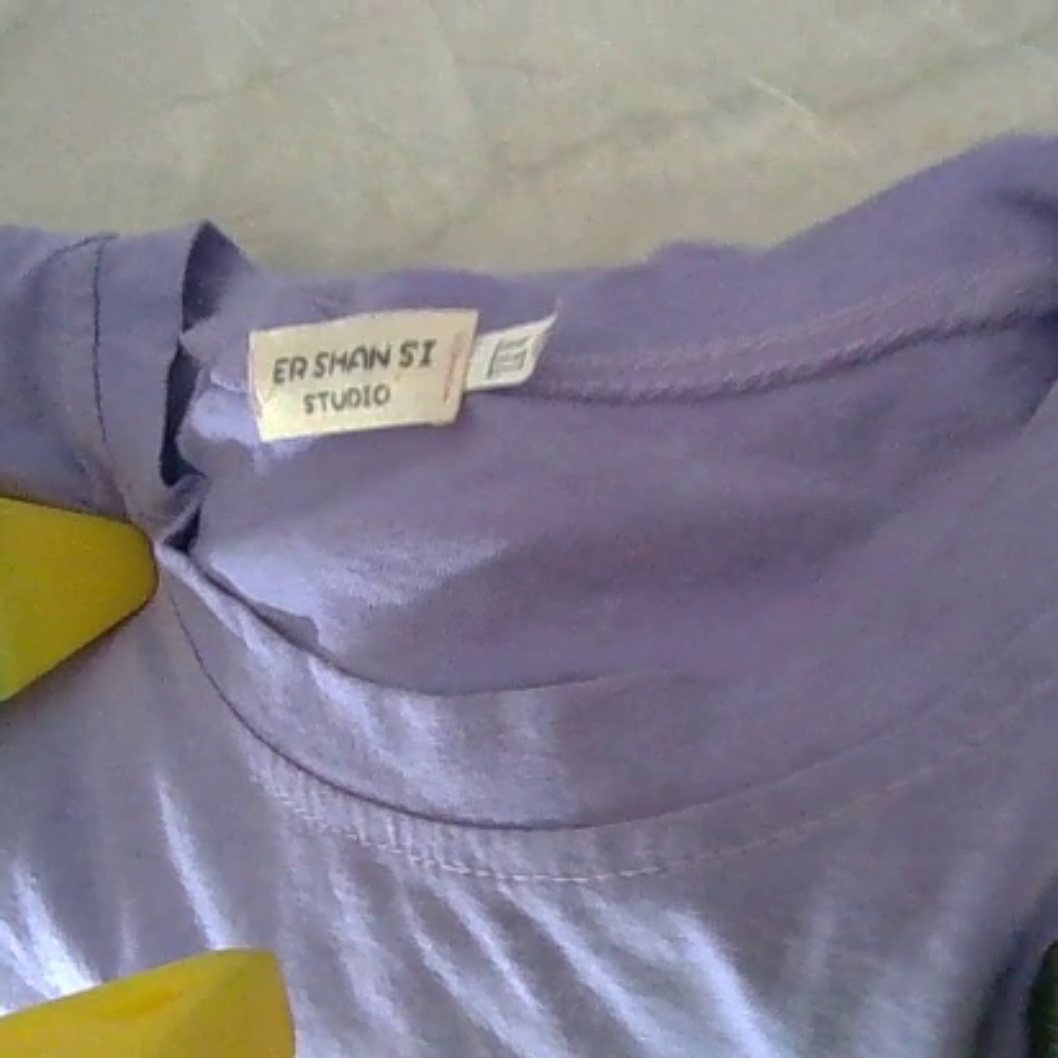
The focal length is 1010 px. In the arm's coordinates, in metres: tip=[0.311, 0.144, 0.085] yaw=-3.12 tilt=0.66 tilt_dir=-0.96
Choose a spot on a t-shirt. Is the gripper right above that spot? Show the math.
T-shirt: at (661, 738)
Where the gripper would land: (738, 946)
Offset right in the image ≈ -0.011 m
Offset up in the image ≈ 0.023 m
Image right, in the arm's axes = (cos(yaw), sin(yaw)) = (cos(-3.12), sin(-3.12)) = (-1.000, -0.022)
Image up, in the arm's axes = (-sin(yaw), cos(yaw)) = (0.022, -1.000)
Move = offset right · image right + offset up · image up = -0.011 · (-1.000, -0.022) + 0.023 · (0.022, -1.000) = (0.012, -0.023) m
Goal = tip + move = (0.311, 0.144) + (0.012, -0.023) = (0.323, 0.121) m
Length of the move = √(0.012² + (-0.023)²) = 0.026 m
Lined up (within 0.02 m)? 0.026 ≥ 0.02, so no
